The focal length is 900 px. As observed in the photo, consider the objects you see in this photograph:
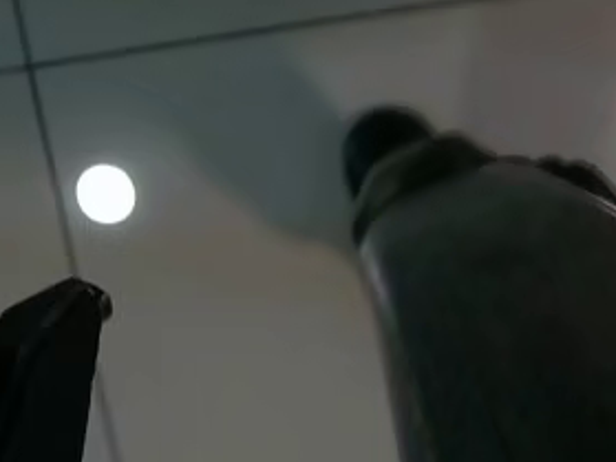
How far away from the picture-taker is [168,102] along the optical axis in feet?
1.84

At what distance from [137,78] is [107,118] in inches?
1.30

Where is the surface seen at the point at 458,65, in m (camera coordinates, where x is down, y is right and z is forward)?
(-0.102, 0.092, 0.552)

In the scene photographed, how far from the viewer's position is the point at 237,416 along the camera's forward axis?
0.63 m

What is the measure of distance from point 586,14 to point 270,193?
225mm

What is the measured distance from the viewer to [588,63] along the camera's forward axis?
0.56m

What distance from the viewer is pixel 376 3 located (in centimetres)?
54.4

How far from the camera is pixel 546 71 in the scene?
1.822 ft

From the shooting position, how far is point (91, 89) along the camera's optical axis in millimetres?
556

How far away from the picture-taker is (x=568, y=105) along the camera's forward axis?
1.842 feet

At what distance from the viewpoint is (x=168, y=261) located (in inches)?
23.36

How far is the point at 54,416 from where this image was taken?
0.298ft

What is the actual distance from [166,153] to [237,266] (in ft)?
0.29

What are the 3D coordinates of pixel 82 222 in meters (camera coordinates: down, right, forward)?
(-0.006, -0.147, 0.584)

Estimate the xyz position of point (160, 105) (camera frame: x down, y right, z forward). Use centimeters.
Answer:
(-7.9, -9.3, 56.2)

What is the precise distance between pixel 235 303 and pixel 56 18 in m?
0.22
